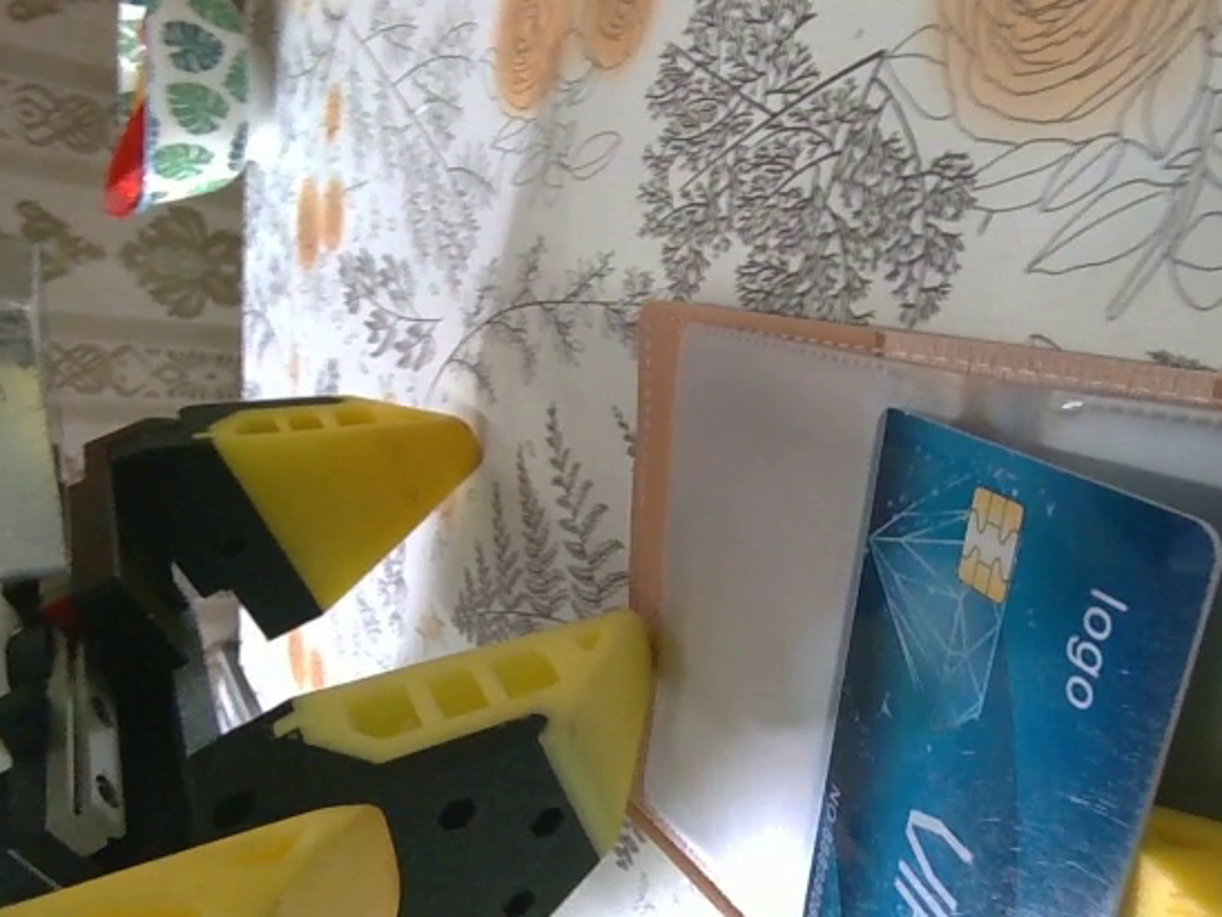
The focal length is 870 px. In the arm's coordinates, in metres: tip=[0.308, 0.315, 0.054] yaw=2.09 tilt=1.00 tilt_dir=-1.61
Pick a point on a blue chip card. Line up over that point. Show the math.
Blue chip card: at (1031, 601)
Going straight down, the gripper lands at: (899, 793)
Offset right in the image ~ 0.022 m
Offset up in the image ~ 0.025 m
Image right, in the arm's axes = (cos(yaw), sin(yaw)) = (cos(2.09), sin(2.09)) = (-0.496, 0.868)
Image up, in the arm's axes = (-sin(yaw), cos(yaw)) = (-0.868, -0.496)
Move = offset right * image right + offset up * image up = 0.022 * (-0.496, 0.868) + 0.025 * (-0.868, -0.496) = (-0.033, 0.007) m
New position = tip + move = (0.308, 0.315) + (-0.033, 0.007) = (0.275, 0.322) m
Distance to move = sqrt((-0.033)**2 + 0.007**2) = 0.034 m
Lined up already (within 0.02 m)? 0.034 >= 0.02, so no
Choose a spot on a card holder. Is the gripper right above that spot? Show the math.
Card holder: at (759, 411)
Going straight down, the gripper lands at: (899, 793)
Offset right in the image ~ -0.038 m
Offset up in the image ~ 0.054 m
Image right, in the arm's axes = (cos(yaw), sin(yaw)) = (cos(2.09), sin(2.09)) = (-0.496, 0.868)
Image up, in the arm's axes = (-sin(yaw), cos(yaw)) = (-0.868, -0.496)
Move = offset right * image right + offset up * image up = -0.038 * (-0.496, 0.868) + 0.054 * (-0.868, -0.496) = (-0.028, -0.060) m
New position = tip + move = (0.308, 0.315) + (-0.028, -0.060) = (0.280, 0.255) m
Distance to move = sqrt((-0.028)**2 + (-0.060)**2) = 0.066 m
Lined up (within 0.02 m)? 0.066 >= 0.02, so no
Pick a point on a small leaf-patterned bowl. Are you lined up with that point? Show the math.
Small leaf-patterned bowl: at (183, 56)
Going straight down, the gripper lands at: (899, 793)
Offset right in the image ~ -0.357 m
Offset up in the image ~ 0.246 m
Image right, in the arm's axes = (cos(yaw), sin(yaw)) = (cos(2.09), sin(2.09)) = (-0.496, 0.868)
Image up, in the arm's axes = (-sin(yaw), cos(yaw)) = (-0.868, -0.496)
Move = offset right * image right + offset up * image up = -0.357 * (-0.496, 0.868) + 0.246 * (-0.868, -0.496) = (-0.036, -0.432) m
New position = tip + move = (0.308, 0.315) + (-0.036, -0.432) = (0.272, -0.117) m
Distance to move = sqrt((-0.036)**2 + (-0.432)**2) = 0.433 m
Lined up (within 0.02 m)? 0.433 >= 0.02, so no
